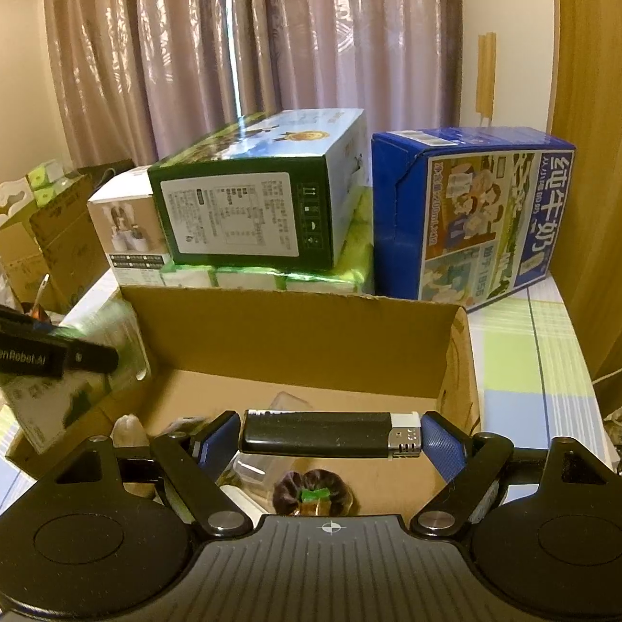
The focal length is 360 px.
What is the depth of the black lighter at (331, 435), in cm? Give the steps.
Actual size ≈ 1.9 cm
Opposite edges: (331, 411), (331, 458)
Size in pixels = 458 - 411 = 47 px
Distance = focal length · actual size / size in pixels = 360 · 1.9 / 47 = 14.6 cm
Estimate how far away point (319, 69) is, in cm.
102.5
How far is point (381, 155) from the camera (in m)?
0.34
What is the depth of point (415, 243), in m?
0.35
